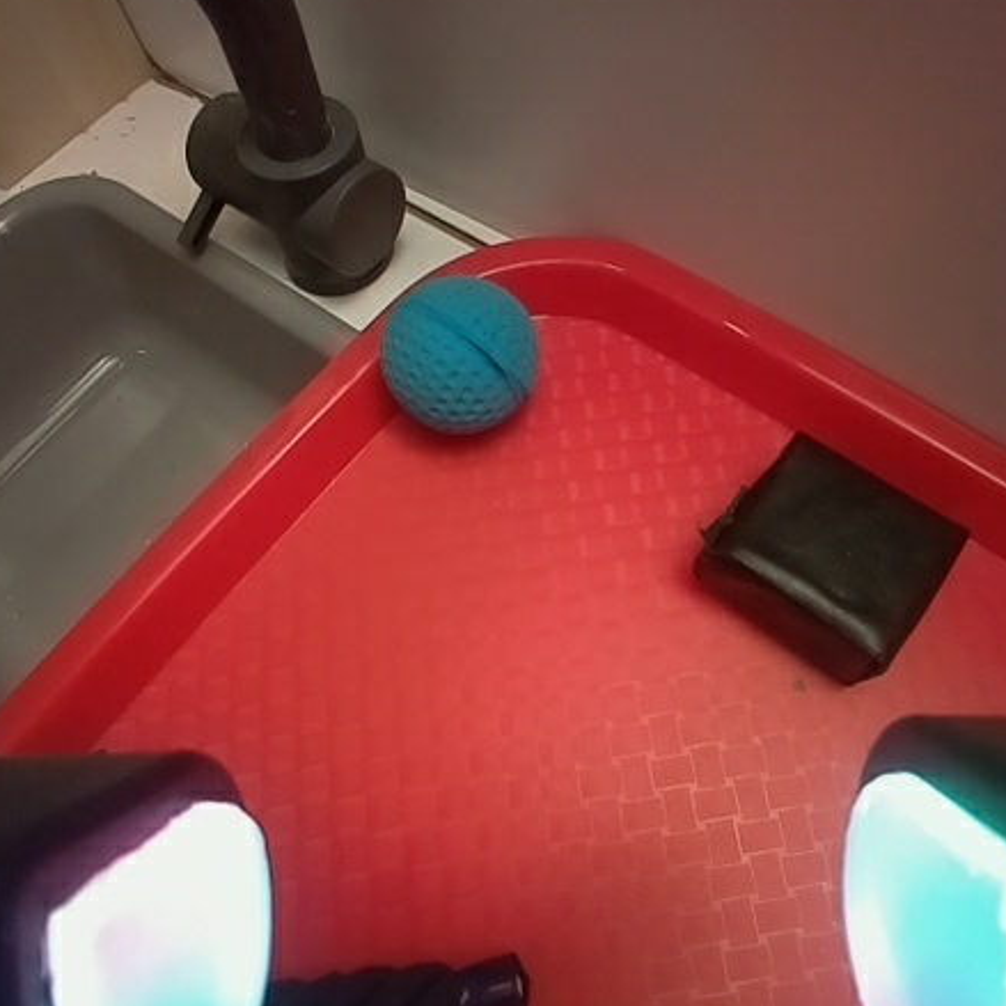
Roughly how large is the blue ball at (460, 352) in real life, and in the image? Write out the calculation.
Physical span ~ 4.0 cm
Edge pixels: (460, 276), (460, 434)
Span in pixels = 434 - 276 = 158 px
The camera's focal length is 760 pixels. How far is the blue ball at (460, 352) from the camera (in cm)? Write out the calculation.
Depth = focal length * physical span / span in pixels = 760 * 4.0 / 158 = 19.2 cm
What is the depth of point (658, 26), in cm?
16.3
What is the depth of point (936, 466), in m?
0.19
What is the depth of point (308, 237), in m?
0.22
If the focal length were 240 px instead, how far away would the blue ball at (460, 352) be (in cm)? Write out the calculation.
Depth = focal length * physical span / span in pixels = 240 * 4.0 / 158 = 6.1 cm
